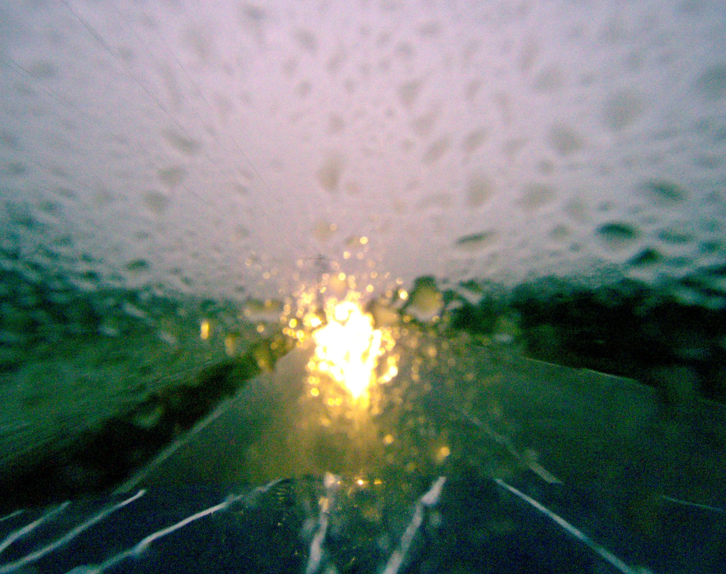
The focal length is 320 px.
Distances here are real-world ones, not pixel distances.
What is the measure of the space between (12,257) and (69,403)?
52694mm

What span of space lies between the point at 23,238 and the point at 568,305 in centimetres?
7642

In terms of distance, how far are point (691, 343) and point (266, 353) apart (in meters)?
18.8

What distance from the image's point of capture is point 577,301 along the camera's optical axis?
87.6ft

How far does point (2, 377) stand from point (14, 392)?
25.4 ft

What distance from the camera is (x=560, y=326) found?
2487 cm

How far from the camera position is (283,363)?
10.7 metres

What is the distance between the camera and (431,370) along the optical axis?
8.96 m

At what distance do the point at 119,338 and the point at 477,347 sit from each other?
68070 mm

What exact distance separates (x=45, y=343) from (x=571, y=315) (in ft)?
231

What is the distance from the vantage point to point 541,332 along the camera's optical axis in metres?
25.9

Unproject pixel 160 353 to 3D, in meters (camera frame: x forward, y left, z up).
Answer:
(35.83, 24.31, -7.95)

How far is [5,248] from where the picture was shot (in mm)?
48923

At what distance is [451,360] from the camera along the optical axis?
35.3ft

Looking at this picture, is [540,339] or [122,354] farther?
[122,354]

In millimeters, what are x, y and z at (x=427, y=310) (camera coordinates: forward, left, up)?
(42982, -8309, -3225)

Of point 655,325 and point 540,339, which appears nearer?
point 655,325

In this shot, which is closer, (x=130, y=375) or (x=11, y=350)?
(x=130, y=375)

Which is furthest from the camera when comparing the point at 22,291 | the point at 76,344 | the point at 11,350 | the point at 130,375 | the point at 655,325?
the point at 22,291

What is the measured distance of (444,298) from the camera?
42287 mm

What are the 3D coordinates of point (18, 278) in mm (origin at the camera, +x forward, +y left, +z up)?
(49893, 58612, 1481)

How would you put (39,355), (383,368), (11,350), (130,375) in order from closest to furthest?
(383,368) < (130,375) < (39,355) < (11,350)

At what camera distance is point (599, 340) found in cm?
2015
